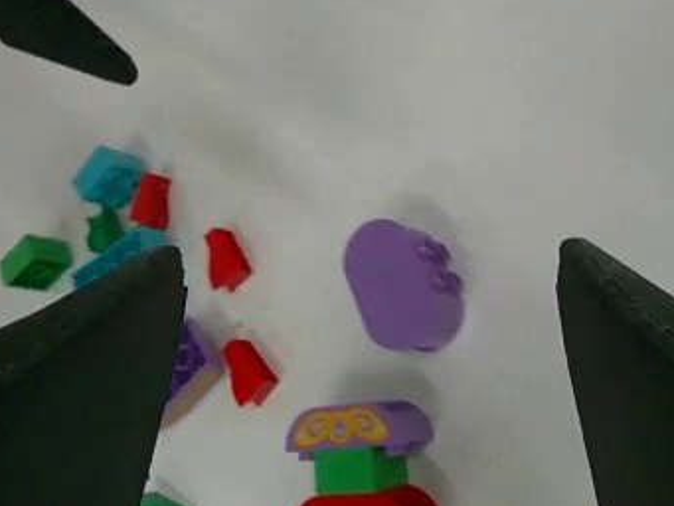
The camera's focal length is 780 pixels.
### Give your best guess for how wide the purple brick near 408,291 is. Use cm.
5.2 cm.

